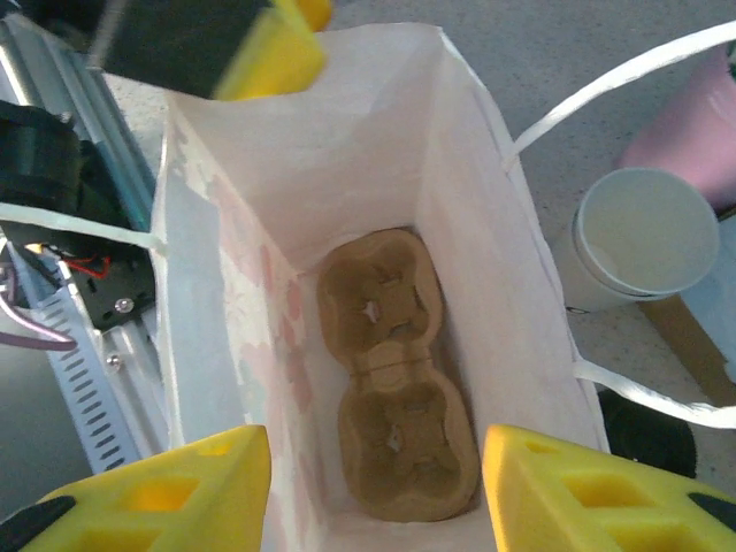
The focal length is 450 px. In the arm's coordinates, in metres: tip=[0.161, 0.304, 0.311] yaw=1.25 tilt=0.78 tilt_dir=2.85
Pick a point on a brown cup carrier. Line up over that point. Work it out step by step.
Brown cup carrier: pixel (397, 431)
Going straight down, the gripper lands at: (384, 433)
Error right in the image ≈ 0.010 m
Error up in the image ≈ 0.000 m
Image right, in the arm's axes = (cos(yaw), sin(yaw)) = (cos(1.25), sin(1.25)) = (0.315, 0.949)
Image up, in the arm's axes = (-sin(yaw), cos(yaw)) = (-0.949, 0.315)
Move = error right × image right + error up × image up = 0.010 × (0.315, 0.949) + 0.000 × (-0.949, 0.315) = (0.003, 0.009) m
Goal = tip + move = (0.161, 0.304) + (0.003, 0.009) = (0.164, 0.313) m
Distance to move = √(0.003² + 0.009²) = 0.009 m
Lined up to begin with (within 0.02 m)? 0.009 < 0.02, so yes
